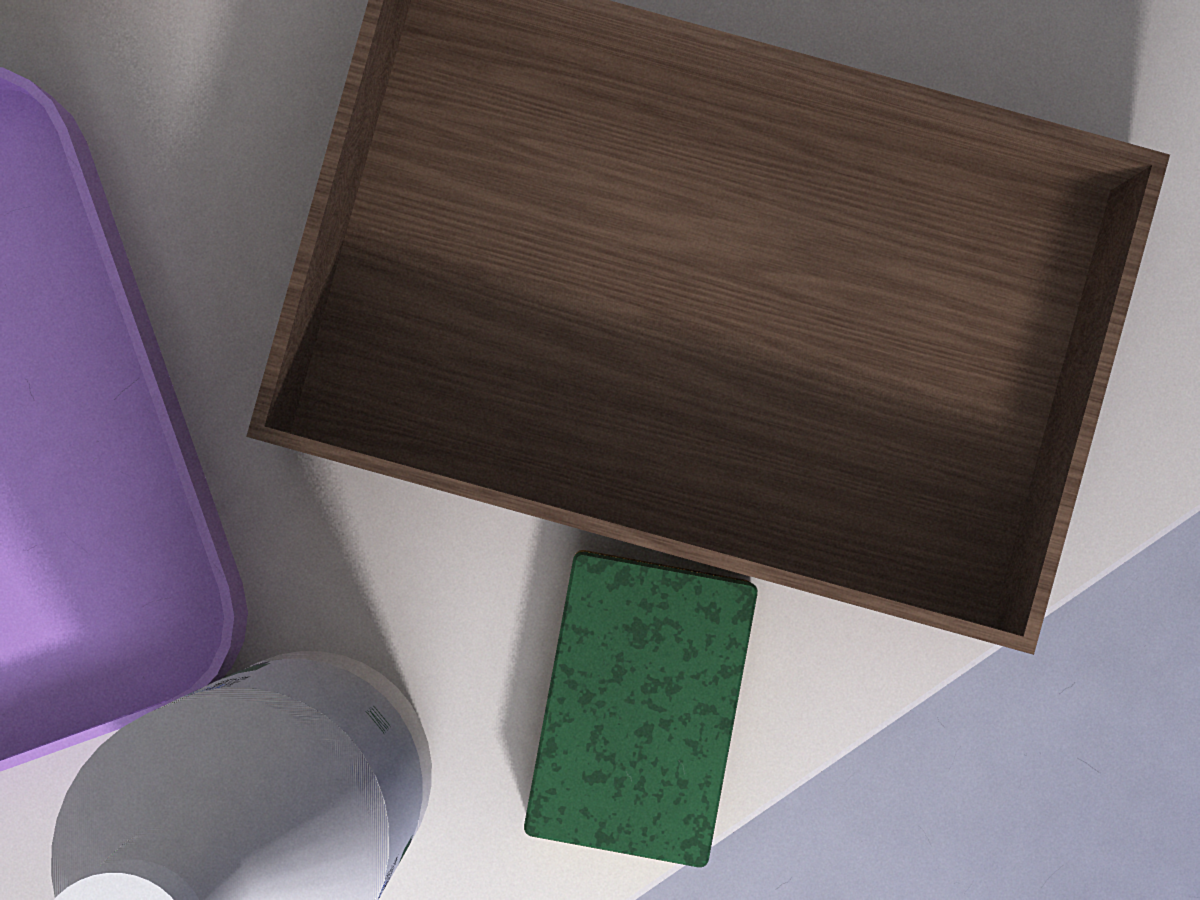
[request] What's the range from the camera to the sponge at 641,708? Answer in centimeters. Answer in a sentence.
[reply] Relative to the camera, the sponge at 641,708 sits at a depth of 72.3 cm.
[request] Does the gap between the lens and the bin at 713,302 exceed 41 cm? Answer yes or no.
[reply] yes
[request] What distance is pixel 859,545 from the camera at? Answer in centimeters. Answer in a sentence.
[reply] The estimated depth of pixel 859,545 from the camera is 75.1 cm.
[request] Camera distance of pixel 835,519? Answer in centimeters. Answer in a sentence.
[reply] Measured from the camera, pixel 835,519 is 75.1 cm away.
